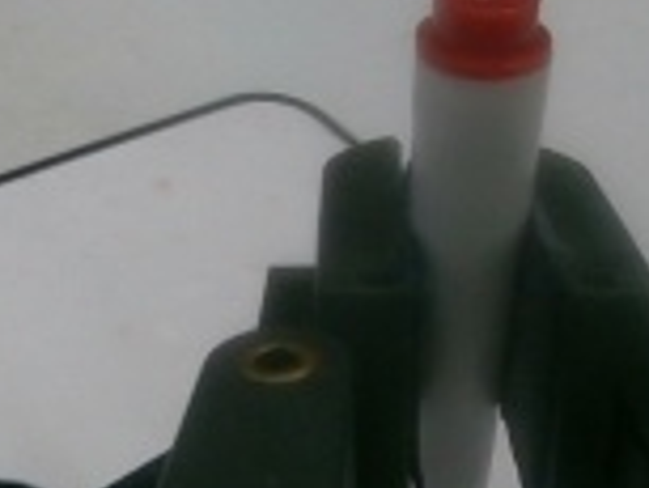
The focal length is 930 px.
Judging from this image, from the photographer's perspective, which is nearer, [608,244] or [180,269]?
[608,244]

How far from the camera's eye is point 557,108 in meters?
0.283

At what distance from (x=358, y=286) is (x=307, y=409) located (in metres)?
0.014

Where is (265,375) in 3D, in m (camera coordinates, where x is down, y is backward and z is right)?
(0.010, -0.071, -0.004)

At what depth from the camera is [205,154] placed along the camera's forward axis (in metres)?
0.240

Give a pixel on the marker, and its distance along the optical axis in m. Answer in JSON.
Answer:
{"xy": [472, 112], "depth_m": 0.078}

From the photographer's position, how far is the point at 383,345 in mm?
78

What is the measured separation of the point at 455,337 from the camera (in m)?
0.090

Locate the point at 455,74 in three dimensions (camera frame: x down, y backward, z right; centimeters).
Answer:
(-1.4, -7.7, 1.1)

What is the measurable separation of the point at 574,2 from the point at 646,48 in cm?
3.4

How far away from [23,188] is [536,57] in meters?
0.170

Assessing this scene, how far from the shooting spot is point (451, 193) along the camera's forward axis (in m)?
0.082

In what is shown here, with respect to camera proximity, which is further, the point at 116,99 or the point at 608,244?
the point at 116,99

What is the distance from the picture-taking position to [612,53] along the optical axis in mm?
312

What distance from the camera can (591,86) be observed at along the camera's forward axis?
29.5cm

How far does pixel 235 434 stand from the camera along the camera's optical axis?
6.4 centimetres

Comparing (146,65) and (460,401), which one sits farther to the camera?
(146,65)

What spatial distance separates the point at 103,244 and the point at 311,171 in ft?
0.189
